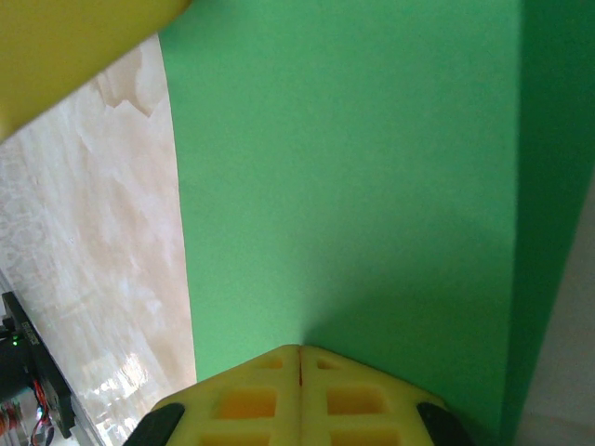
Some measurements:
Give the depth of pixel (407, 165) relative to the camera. 6.3 cm.
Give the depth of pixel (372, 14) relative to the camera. 6.1 cm.
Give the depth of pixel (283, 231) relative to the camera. 8.8 cm.
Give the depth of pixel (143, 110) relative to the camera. 12.1 cm.
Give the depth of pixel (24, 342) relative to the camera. 38.6 cm.
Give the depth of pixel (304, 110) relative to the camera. 7.5 cm.
